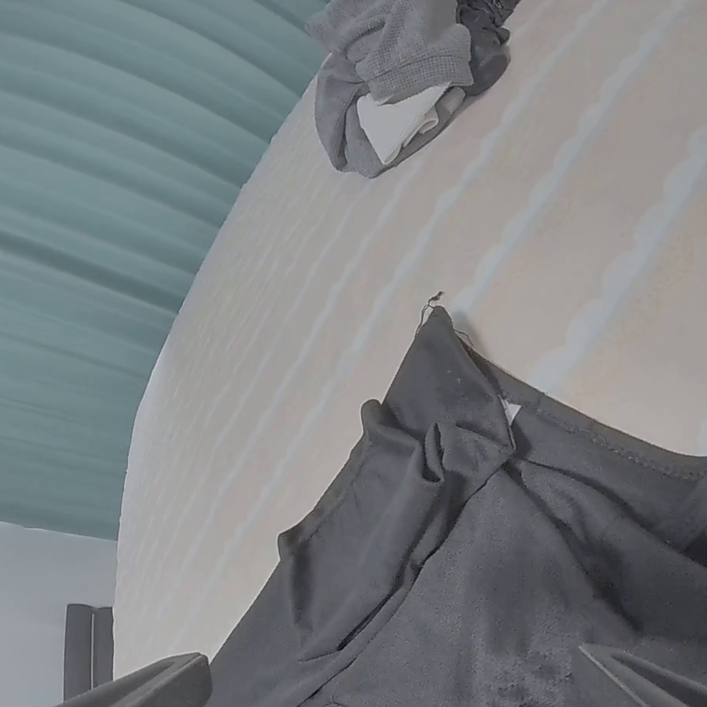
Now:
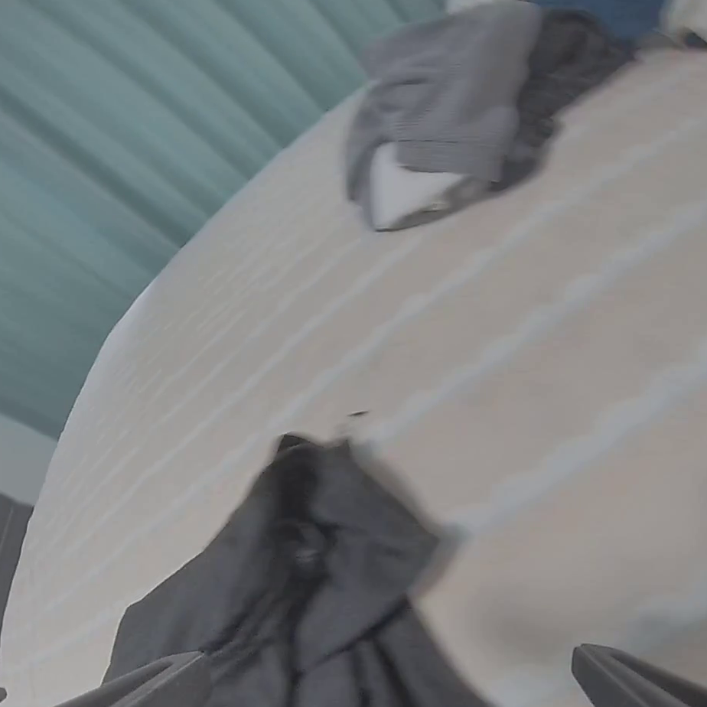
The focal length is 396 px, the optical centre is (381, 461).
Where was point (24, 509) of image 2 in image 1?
[104, 610]
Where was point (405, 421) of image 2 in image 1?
[488, 277]
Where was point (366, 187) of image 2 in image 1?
[356, 141]
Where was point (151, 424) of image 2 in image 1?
[212, 446]
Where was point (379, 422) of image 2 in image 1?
[460, 293]
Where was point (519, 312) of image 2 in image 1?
[550, 154]
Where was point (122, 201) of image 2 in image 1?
[111, 288]
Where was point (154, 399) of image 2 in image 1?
[207, 425]
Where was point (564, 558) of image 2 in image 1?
[706, 293]
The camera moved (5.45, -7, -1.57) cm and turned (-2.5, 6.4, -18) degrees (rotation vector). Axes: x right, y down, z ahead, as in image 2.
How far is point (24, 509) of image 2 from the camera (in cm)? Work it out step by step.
Match in image 1: (104, 610)
Lens distortion: too large to triangulate
Depth: about 183.4 cm
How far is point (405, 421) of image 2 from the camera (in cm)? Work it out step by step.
Match in image 1: (488, 277)
Lens distortion: too large to triangulate
Depth: about 22.9 cm
